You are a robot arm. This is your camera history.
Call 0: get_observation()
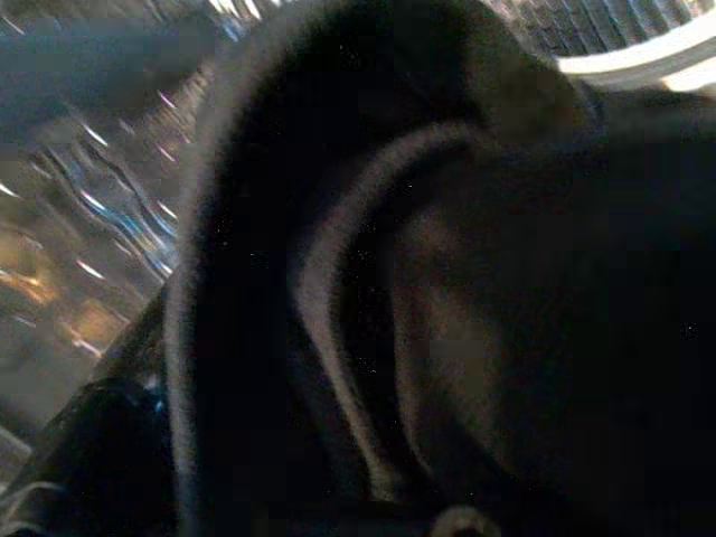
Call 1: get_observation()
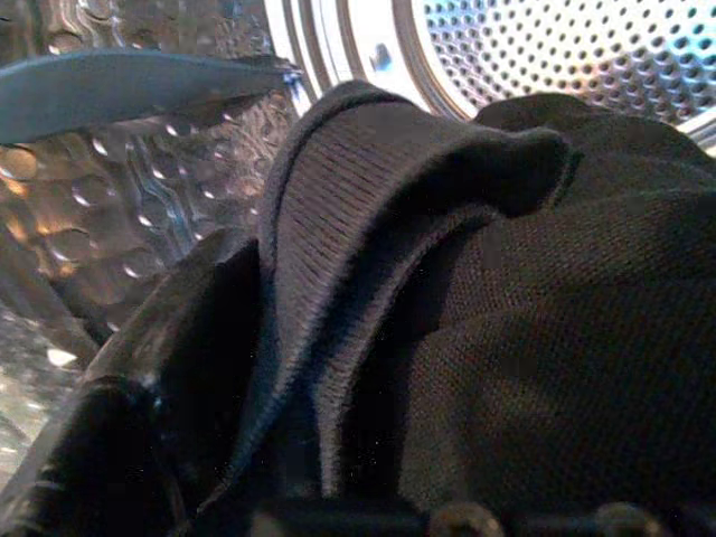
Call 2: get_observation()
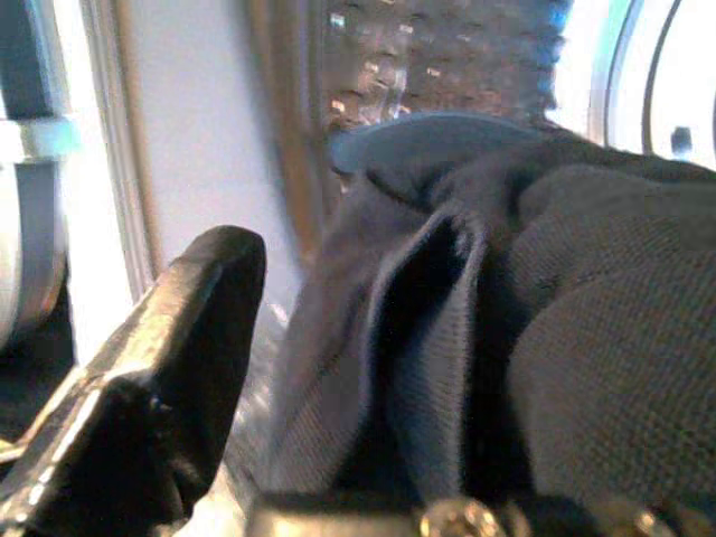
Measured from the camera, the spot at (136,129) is 200 mm away.
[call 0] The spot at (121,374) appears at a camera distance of 61 mm.
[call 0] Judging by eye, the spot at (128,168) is 282 mm from the camera.
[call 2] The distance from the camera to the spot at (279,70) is 264 mm.
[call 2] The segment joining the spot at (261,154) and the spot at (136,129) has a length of 61 mm.
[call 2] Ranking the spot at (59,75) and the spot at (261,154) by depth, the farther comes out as the spot at (261,154).
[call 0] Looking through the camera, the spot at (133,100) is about 304 mm away.
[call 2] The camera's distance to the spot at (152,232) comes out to 204 mm.
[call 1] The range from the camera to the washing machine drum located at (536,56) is 427 mm.
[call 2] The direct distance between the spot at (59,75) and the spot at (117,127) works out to 29 mm.
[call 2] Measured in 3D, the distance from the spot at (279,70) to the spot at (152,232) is 125 mm.
